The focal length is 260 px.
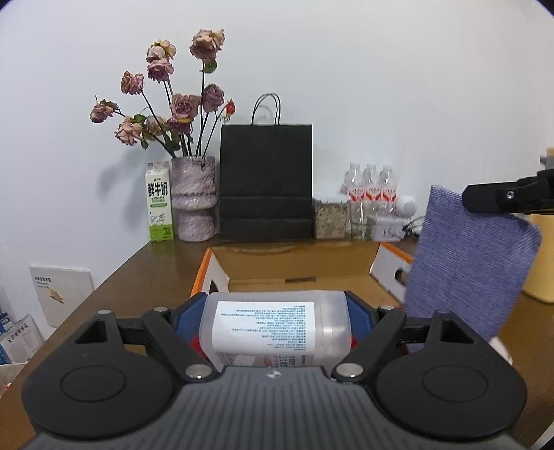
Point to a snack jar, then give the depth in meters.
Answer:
(331, 219), 0.737 meters

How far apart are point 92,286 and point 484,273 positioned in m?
1.163

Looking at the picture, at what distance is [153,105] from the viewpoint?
0.713 m

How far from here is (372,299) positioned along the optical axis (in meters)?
0.408

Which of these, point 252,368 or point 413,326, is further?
point 413,326

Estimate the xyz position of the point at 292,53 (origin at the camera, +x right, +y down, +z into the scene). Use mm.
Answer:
(55, -583, 701)

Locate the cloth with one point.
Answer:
[467, 263]

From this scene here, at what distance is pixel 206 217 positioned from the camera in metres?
0.724

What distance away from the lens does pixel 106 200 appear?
2.561 ft

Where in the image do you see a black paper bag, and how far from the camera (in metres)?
(265, 182), 0.700 metres

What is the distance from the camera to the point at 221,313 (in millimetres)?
127

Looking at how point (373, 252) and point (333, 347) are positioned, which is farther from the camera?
point (373, 252)

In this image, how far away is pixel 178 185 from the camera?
679 mm

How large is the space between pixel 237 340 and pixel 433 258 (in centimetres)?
15.6

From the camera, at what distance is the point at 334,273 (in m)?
0.487

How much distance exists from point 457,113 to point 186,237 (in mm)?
1114

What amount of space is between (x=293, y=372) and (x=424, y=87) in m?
1.059

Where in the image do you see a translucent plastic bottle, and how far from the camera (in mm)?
[277,329], 119 mm

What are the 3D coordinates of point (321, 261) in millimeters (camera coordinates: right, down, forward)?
(87, 55, 478)

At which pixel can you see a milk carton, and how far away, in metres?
[159,202], 0.702 metres

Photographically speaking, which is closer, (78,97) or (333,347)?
(333,347)

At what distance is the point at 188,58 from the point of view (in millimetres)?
682
